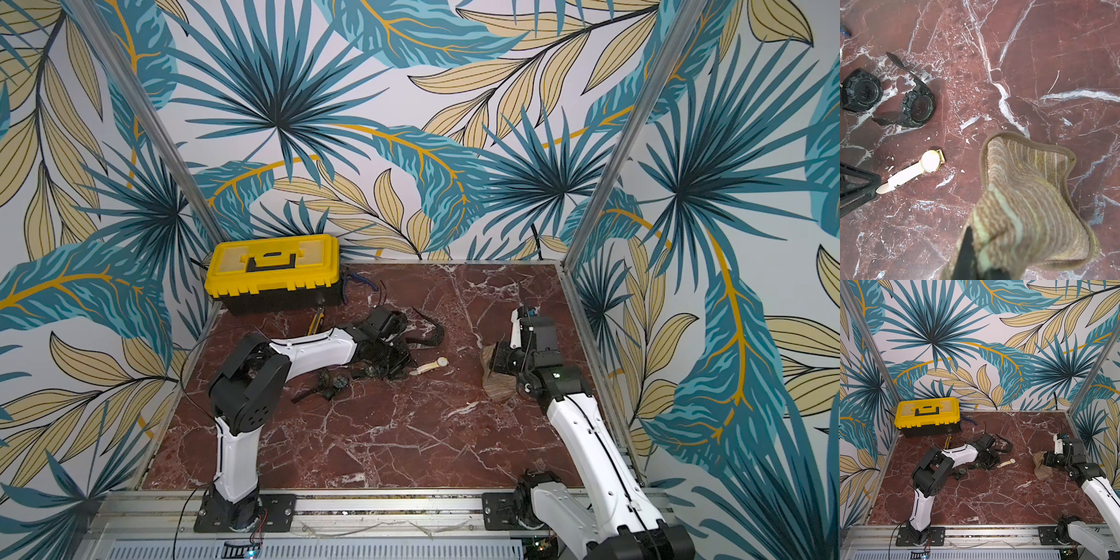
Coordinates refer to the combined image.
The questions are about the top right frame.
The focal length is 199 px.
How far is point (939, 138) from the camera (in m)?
0.308
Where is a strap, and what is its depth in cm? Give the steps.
Pixel: (904, 176)
Edge pixels: (887, 192), (942, 152)
Apparent size = √((942 - 887)² + (192 - 152)²) = 68 px
Real size ≈ 10.6 cm
Distance from the camera = focal length × real size / apparent size = 199 × 10.6 / 68 = 31.0 cm
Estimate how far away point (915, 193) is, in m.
0.297
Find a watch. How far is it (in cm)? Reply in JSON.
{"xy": [930, 161], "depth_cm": 28.8}
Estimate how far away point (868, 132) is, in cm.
35.2
